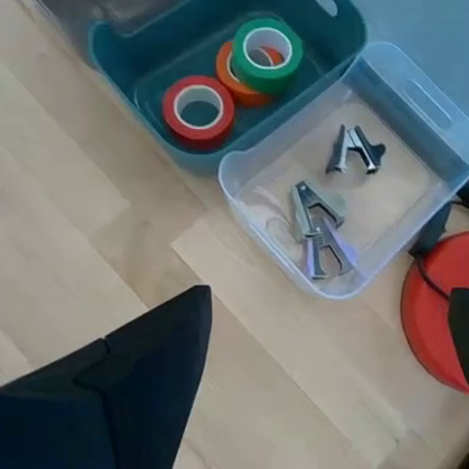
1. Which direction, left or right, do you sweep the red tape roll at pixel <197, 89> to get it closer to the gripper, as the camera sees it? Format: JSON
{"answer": "right"}
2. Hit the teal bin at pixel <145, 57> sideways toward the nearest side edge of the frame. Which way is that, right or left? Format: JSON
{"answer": "left"}
